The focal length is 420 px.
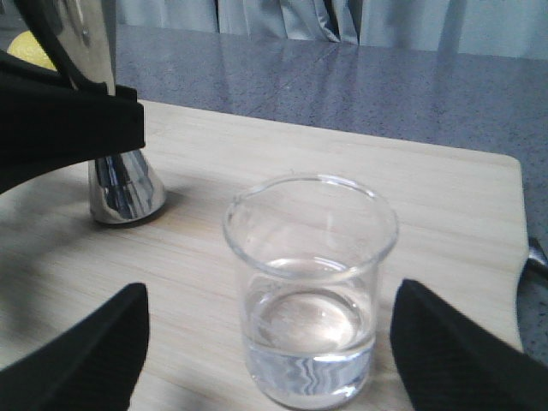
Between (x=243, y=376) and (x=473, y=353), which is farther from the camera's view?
(x=243, y=376)

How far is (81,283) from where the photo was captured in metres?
0.181

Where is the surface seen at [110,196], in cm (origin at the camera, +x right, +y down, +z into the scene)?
(-8.3, 0.0, 20.9)

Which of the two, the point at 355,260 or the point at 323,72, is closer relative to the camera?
the point at 355,260

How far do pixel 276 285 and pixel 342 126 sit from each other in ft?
0.842

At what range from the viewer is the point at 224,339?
0.154 m

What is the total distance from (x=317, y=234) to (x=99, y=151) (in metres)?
0.104

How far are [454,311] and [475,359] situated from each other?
0.021 metres

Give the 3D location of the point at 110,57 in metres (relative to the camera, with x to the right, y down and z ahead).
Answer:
(-0.070, -0.058, 0.177)

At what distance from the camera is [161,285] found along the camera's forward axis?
0.586ft

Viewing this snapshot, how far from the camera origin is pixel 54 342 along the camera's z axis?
82mm

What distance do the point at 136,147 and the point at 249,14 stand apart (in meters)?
0.507

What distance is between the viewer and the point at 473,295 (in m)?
0.169

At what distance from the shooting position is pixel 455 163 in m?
0.262

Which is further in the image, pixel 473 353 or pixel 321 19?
pixel 321 19

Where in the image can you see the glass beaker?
(310, 287)

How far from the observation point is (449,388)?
8.4 cm

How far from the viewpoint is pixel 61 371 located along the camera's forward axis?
0.072 meters
